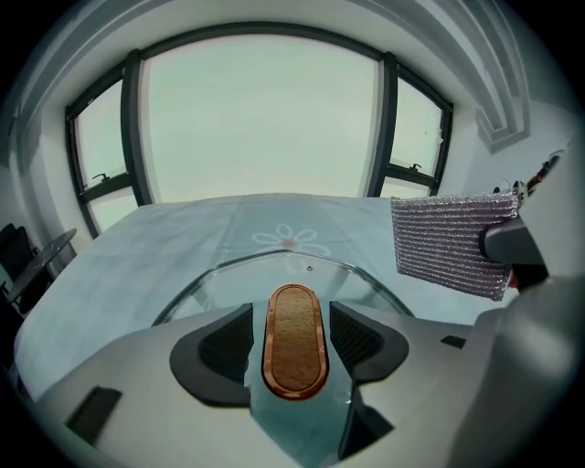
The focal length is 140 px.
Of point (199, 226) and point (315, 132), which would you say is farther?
point (315, 132)

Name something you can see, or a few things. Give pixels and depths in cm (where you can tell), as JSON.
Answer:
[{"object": "scrubber", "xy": [448, 241]}, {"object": "handle", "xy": [295, 340], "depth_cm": 6.9}]

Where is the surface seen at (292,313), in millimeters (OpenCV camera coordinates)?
(0, 51, 84)

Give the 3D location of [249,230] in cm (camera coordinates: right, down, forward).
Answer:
(-9.9, -1.3, 31.0)

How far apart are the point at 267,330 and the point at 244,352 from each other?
0.027 meters

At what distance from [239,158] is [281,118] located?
1.131 ft

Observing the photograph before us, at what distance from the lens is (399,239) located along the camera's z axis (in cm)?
12.4

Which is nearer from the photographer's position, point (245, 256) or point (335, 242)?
point (245, 256)

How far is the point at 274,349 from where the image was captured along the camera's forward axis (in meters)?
0.064

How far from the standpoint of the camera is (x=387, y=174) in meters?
0.851

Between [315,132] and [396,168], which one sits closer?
[315,132]

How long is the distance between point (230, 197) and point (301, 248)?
1.372 ft

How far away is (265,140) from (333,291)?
85.8 cm

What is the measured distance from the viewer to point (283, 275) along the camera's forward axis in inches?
7.99

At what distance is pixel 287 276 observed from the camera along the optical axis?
0.661 ft

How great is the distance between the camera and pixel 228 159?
72.8 centimetres

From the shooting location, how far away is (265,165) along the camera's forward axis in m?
0.787

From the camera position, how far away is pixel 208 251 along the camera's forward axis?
238mm
